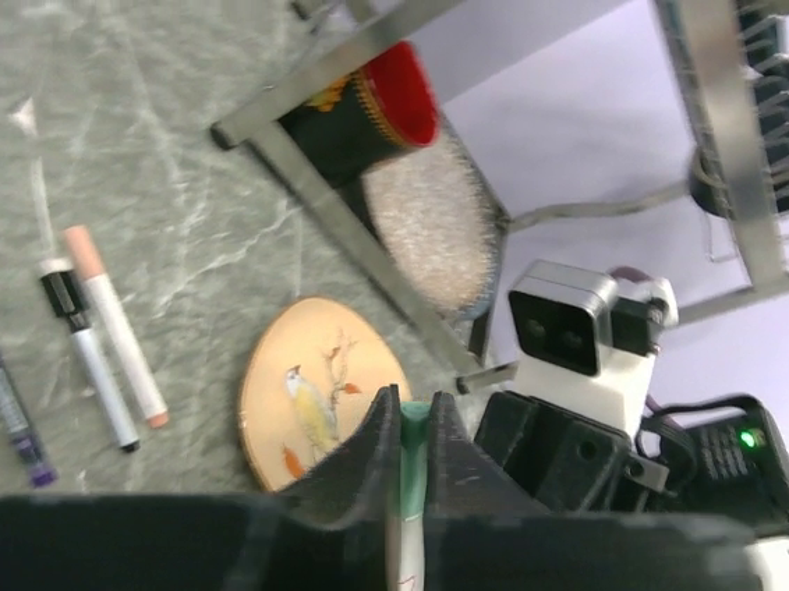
Q1. Were this image turned on its side clockwise, would the purple pen at (25, 442) be shown above or below the bird?
A1. above

Q2. If a robot cleared objects in order of distance from the camera, nearest first, would the purple pen at (25, 442) be cleared before the bird?
A2. yes

Q3. A stop to keep the bird from being shoved away by the gripper should go on which side of the bird, right or left, in the camera's view?
A3. left

Q4. Suppose you list the objects from nearest to farthest relative to the camera. Is the bird listed later than the purple pen at (25, 442)?
A4. yes

